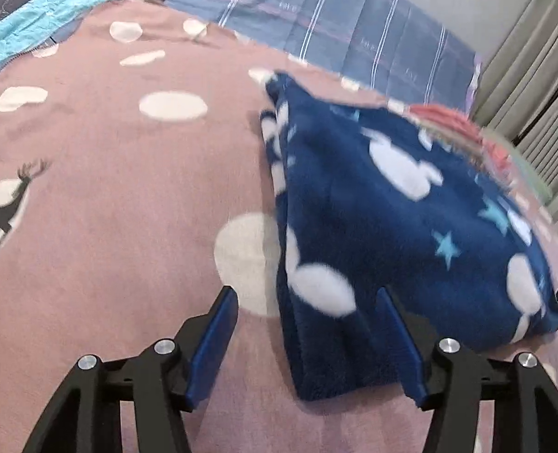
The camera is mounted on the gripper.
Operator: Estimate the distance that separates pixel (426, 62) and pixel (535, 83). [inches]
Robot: 29.1
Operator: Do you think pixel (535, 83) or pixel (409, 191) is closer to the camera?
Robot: pixel (409, 191)
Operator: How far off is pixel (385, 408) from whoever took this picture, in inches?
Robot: 4.9
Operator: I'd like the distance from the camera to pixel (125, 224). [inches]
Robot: 5.8
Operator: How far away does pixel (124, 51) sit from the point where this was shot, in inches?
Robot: 13.5
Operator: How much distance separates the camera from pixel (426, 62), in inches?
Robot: 40.6
